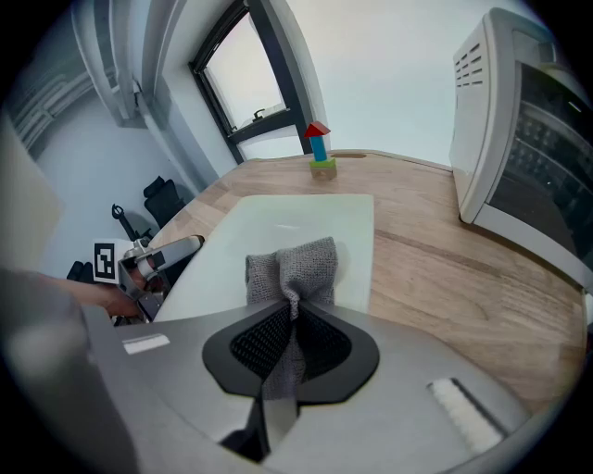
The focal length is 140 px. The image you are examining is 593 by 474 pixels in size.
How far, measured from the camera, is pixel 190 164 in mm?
1445

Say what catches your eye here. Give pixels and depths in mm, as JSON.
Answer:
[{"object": "board", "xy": [277, 228], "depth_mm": 168}, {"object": "cloth", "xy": [295, 268], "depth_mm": 106}]

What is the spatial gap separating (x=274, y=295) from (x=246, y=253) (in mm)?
69

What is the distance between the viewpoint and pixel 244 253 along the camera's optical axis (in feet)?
0.518

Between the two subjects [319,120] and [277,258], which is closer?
[277,258]

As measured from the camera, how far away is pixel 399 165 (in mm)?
285

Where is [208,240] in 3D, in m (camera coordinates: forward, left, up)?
(0.201, 0.139, -0.012)

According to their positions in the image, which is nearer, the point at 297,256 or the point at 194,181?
the point at 297,256

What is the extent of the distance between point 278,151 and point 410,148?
34.48 inches

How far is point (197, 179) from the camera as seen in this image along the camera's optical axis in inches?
62.25

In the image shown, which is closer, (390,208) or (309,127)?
(390,208)

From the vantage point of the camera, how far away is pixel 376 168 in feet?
0.998

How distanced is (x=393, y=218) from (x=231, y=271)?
0.787 feet

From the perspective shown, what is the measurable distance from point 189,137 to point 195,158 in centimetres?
33.3

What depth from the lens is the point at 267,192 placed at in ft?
1.270

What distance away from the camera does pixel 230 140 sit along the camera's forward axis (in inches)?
45.08

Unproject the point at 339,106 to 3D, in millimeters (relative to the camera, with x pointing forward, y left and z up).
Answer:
(550, -218, 647)

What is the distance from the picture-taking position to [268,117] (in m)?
0.777
